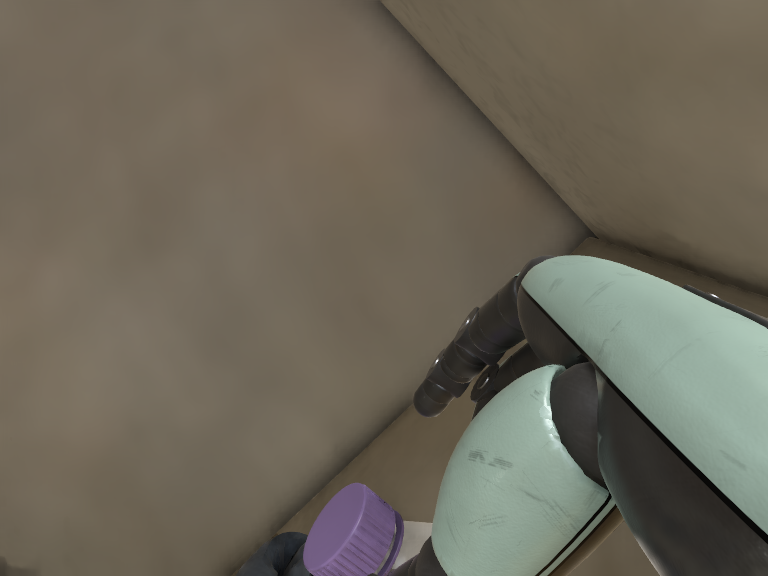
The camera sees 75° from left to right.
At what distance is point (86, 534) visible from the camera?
796mm

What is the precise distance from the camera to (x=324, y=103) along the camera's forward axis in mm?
648

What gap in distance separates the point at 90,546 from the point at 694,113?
97.6 centimetres

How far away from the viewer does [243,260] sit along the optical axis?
69.6 cm

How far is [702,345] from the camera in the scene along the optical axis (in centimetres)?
7.0

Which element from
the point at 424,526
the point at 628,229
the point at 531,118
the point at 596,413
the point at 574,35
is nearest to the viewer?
the point at 596,413

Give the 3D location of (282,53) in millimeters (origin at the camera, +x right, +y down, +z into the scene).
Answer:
(-128, -296, 631)

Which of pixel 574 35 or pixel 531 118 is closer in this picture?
pixel 574 35

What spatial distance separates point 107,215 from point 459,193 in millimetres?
477

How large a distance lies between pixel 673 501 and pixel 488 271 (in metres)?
0.67

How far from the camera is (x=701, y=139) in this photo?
300mm

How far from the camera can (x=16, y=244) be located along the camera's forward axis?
677 millimetres

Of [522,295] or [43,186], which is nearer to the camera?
[522,295]

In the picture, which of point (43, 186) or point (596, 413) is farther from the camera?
point (43, 186)

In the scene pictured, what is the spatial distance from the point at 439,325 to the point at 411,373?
85 millimetres

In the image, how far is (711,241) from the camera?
1.332 feet

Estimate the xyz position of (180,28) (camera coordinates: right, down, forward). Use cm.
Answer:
(-25.2, -32.2, 62.0)

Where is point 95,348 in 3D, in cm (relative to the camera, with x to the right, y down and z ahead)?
(-41.5, 8.7, 71.9)

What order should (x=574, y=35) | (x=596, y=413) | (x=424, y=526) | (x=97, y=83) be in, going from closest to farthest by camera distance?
(x=596, y=413)
(x=424, y=526)
(x=574, y=35)
(x=97, y=83)

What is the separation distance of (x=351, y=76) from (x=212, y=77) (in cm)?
17.7

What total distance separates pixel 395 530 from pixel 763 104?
0.850 feet

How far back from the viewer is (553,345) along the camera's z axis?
0.10 metres

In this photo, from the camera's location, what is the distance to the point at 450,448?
0.58 m
